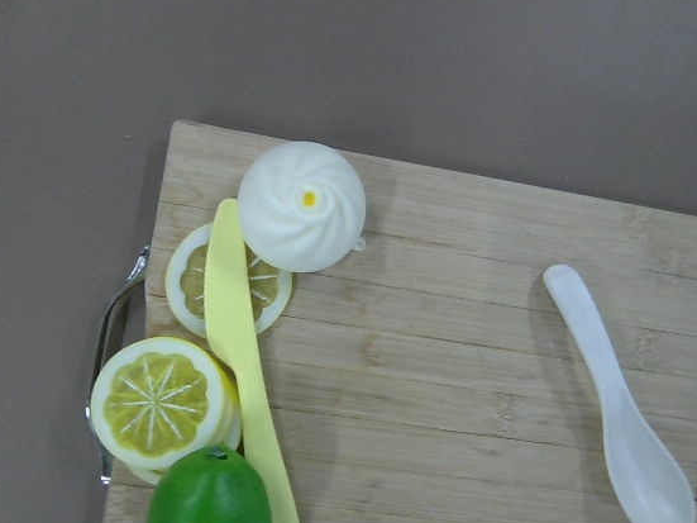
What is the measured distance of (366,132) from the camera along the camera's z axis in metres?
0.313

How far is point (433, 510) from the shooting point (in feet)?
0.965

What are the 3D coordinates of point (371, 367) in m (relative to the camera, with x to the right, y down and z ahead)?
(0.011, 0.053, 0.293)

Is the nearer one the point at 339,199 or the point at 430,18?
the point at 339,199

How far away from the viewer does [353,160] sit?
0.974 ft

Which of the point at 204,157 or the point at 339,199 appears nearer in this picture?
the point at 339,199

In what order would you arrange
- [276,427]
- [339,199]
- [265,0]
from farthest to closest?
[265,0]
[276,427]
[339,199]

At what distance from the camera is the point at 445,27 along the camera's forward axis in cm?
32.0

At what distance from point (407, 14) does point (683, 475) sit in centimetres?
28.3

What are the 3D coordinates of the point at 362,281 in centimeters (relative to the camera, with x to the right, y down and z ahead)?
(0.7, 1.0, 29.5)

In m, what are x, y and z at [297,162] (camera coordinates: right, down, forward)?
(-0.022, -0.043, 0.258)

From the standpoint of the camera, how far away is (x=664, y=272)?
0.316 meters

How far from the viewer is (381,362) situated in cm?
29.4

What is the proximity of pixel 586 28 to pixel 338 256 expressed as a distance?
19.6cm

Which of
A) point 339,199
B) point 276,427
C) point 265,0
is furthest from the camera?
point 265,0

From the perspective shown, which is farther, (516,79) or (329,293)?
(516,79)

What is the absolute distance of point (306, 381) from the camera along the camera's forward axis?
289mm

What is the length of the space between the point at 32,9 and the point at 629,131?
32.0 cm

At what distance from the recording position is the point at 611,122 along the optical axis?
0.329 metres

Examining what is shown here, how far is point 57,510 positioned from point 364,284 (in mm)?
188

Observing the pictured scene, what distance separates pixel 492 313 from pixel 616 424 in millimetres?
83

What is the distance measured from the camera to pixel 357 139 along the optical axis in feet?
1.024

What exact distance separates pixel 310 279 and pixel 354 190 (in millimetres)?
52
